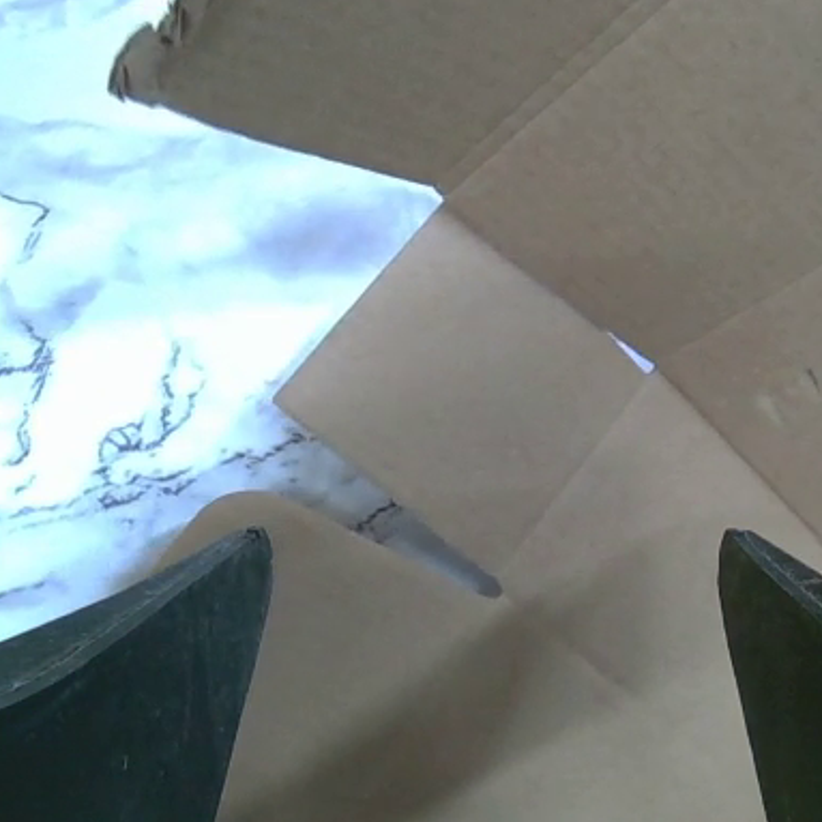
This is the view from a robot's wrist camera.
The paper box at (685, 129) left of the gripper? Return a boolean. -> false
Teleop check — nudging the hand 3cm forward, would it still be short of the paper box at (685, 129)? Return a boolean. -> true
